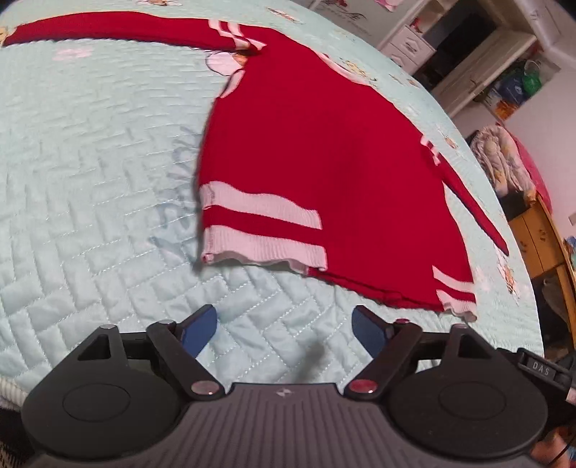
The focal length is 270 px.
Operator: What is the depth value of point [426, 174]?
A: 23.3cm
B: 43.3cm
Robot: B
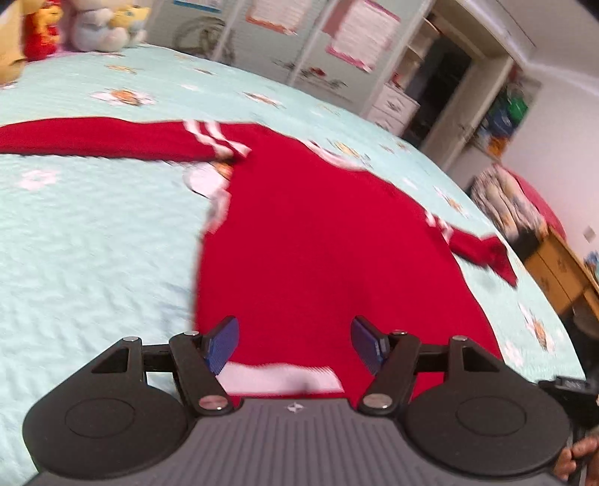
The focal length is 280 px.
Operator: What is the depth value of point [526, 167]?
A: 175.3cm
B: 306.9cm
Robot: A
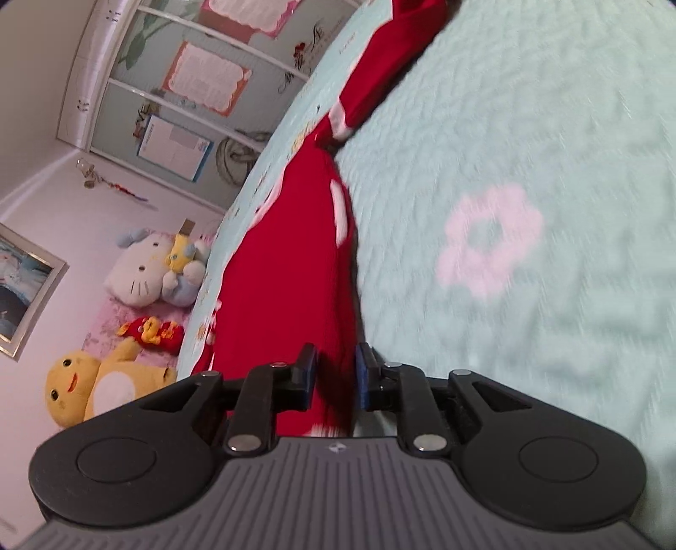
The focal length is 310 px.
Operator: What is the depth value of point [544, 102]?
A: 5.1cm
B: 2.4cm
C: 22.5cm
D: 10.7cm
Robot: D
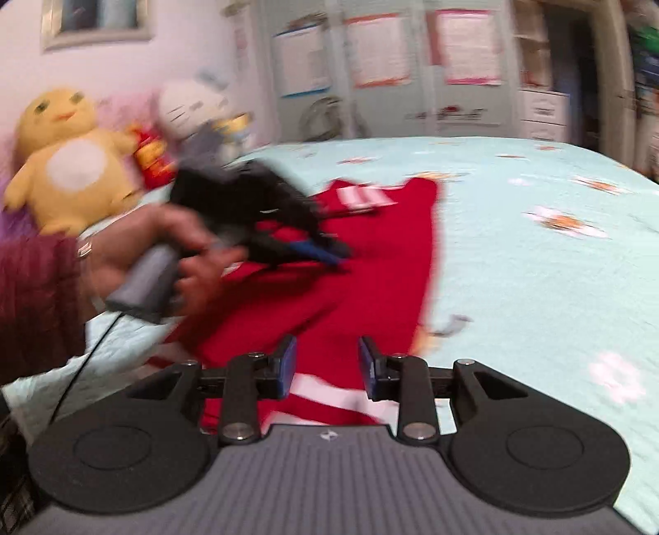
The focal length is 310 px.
Operator: What is the depth value of point [375, 68]?
A: 202.2cm
B: 128.7cm
Robot: A
